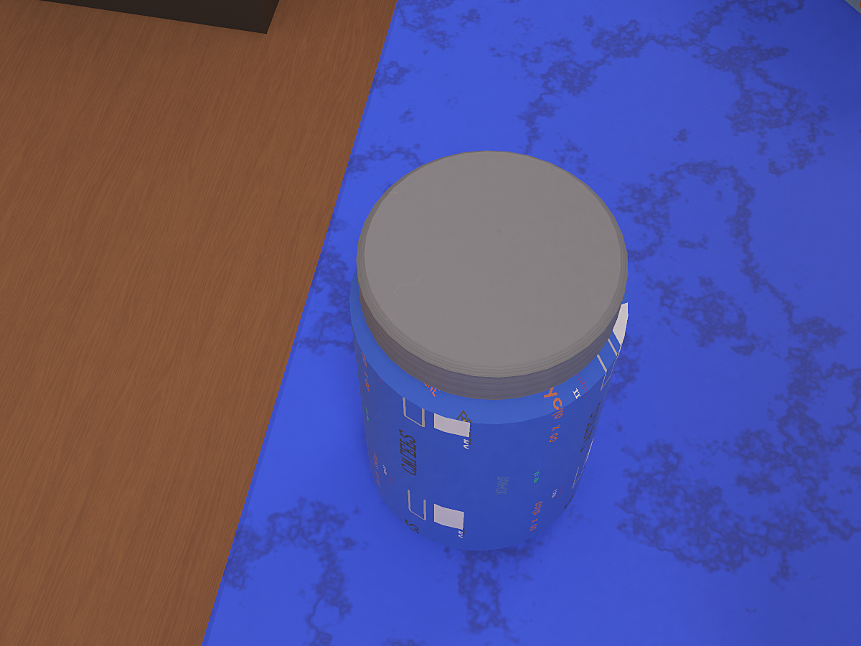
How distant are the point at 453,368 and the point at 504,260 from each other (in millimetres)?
30

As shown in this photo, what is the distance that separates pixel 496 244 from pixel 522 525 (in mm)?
99

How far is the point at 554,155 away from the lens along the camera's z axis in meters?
0.41

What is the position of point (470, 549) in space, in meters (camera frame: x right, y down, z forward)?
(0.012, 0.067, 0.329)

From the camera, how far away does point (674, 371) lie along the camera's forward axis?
0.37m

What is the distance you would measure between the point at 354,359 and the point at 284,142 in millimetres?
1303

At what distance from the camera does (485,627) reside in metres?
0.32

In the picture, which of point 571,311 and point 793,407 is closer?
point 571,311

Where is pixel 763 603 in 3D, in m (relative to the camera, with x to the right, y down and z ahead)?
(0.099, 0.083, 0.328)

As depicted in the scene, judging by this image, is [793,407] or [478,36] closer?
[793,407]

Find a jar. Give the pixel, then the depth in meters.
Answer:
(486, 342), 0.241 meters

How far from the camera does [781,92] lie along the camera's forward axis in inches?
16.85

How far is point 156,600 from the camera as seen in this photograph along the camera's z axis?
4.215 feet

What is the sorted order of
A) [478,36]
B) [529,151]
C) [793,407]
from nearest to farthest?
[793,407] → [529,151] → [478,36]

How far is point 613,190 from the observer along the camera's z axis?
1.327 ft

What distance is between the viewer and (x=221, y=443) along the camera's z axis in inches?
54.51

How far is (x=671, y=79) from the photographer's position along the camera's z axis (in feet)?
1.42
